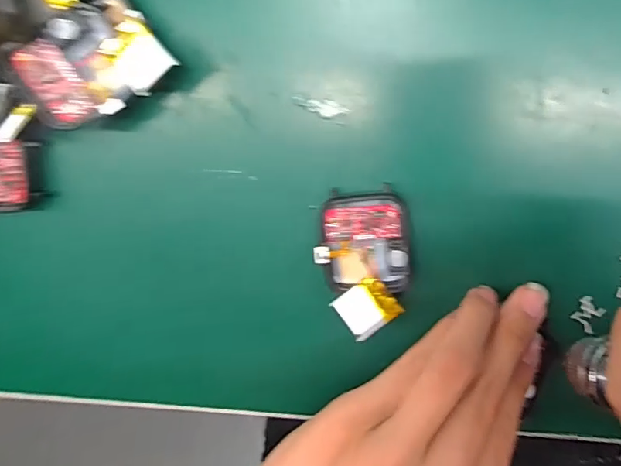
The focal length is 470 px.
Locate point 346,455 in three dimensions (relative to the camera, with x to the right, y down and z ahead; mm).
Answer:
(14, 76, 171)

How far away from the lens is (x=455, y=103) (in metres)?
0.315

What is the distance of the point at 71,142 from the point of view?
229mm

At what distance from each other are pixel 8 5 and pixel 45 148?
6.5 cm

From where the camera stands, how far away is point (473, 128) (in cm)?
30.2

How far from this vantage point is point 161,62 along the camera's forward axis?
184mm

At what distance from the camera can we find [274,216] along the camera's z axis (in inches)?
10.85

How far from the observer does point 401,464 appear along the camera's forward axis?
160 millimetres

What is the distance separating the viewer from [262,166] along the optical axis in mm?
268

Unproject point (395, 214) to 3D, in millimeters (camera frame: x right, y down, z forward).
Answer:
(37, -8, 197)

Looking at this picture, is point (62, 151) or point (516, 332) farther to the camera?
point (62, 151)

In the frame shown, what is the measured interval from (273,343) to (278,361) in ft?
0.034

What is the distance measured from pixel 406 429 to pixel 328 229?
81 millimetres

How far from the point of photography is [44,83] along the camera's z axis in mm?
193

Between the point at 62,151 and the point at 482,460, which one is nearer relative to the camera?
the point at 482,460

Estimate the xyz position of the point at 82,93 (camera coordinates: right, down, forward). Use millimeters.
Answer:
(-88, -55, 196)

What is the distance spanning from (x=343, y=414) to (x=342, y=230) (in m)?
0.071

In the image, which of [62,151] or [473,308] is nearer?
[473,308]

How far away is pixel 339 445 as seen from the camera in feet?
0.571

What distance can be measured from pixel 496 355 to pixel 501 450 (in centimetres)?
3.4

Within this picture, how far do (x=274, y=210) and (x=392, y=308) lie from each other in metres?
0.105
